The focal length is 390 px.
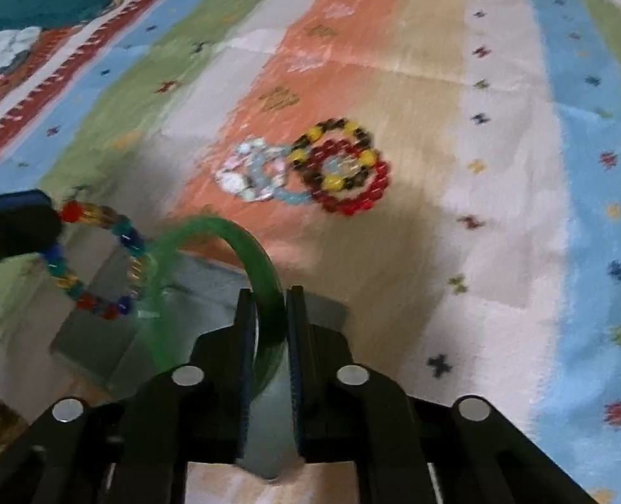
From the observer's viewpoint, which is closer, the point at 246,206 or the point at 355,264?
the point at 355,264

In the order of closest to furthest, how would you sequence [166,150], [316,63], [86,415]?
[86,415] < [166,150] < [316,63]

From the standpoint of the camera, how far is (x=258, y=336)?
0.119 metres

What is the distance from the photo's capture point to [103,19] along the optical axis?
0.525m

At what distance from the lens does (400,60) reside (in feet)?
1.229

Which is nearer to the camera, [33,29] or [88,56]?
[88,56]

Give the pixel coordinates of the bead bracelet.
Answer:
[102,256]

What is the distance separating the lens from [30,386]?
9.02 inches

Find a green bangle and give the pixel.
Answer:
(216,237)

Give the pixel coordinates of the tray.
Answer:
(102,339)

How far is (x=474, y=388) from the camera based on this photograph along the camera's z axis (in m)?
0.210

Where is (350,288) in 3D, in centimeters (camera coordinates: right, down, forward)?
(2.7, 2.5, 26.1)

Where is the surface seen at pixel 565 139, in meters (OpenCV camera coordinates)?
(0.245, -0.098, 0.300)

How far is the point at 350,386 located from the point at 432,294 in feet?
0.600

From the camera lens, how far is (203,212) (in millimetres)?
301

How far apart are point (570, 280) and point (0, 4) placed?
3.410 ft

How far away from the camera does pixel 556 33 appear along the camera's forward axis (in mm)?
384

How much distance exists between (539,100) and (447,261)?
221 mm

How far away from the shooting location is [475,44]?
380 millimetres

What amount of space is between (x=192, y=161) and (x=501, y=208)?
264mm
